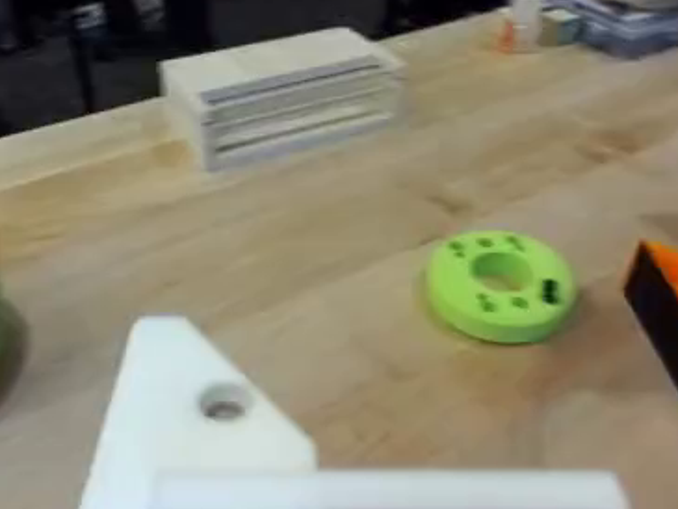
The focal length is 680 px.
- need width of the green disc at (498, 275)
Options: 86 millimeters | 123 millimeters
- 86 millimeters
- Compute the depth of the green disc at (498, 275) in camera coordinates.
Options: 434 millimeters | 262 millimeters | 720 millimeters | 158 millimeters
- 434 millimeters
